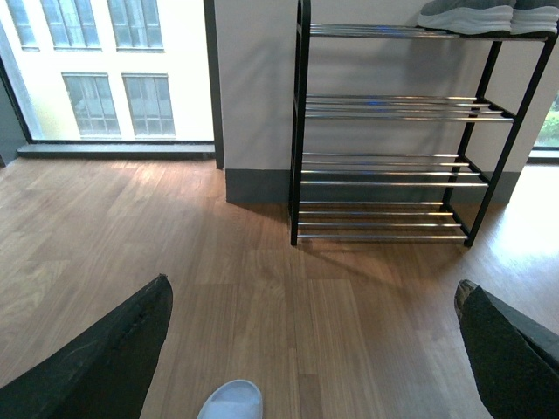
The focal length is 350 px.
From the camera, how far is pixel (507, 379) (cm)? Roughly is fine.

about 8 cm

Please report the distance between the lens and pixel (239, 174). Measure in cm. Roughly is fine.

about 109 cm

what is distance of pixel (499, 312) to the camera
Measure in cm. Roughly is fine.

about 8 cm

distance from camera to pixel (159, 138) (cm)? Roughly is fine.

about 163 cm

Check whether pixel (113, 156) lies at a greater depth than pixel (425, 234). Yes or no?

yes

Please tell me the depth of pixel (149, 13) as seen from the camera. Measure in cm. Roughly is fine.

about 137 cm

